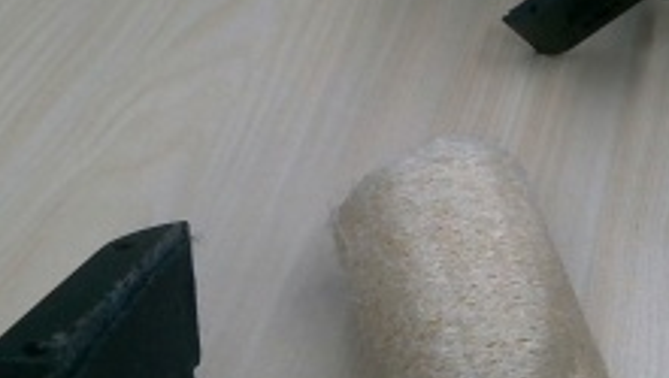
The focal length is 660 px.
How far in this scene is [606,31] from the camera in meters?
0.233

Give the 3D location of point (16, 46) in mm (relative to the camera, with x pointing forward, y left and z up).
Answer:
(239, 109, 49)

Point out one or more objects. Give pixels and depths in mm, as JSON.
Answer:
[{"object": "loofah roll", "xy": [485, 343], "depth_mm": 123}]

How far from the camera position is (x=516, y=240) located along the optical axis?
13.5cm

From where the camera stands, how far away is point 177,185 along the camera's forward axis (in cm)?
20.5

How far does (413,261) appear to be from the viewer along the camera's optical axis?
0.136m

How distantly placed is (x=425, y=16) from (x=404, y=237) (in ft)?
0.416

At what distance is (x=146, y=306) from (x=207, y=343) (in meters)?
0.098

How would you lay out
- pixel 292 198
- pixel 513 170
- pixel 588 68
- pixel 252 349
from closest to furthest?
pixel 513 170 → pixel 252 349 → pixel 292 198 → pixel 588 68

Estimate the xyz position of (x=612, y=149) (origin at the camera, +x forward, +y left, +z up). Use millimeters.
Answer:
(204, -90, 13)

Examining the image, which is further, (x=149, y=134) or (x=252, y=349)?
(x=149, y=134)

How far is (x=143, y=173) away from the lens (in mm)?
207

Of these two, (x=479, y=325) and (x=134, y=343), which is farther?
(x=479, y=325)

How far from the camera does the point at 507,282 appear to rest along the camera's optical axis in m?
0.129

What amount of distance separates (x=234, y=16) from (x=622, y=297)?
163 mm

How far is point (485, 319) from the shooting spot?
125 mm

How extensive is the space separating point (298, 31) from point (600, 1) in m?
0.103

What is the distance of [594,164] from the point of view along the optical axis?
0.662 feet
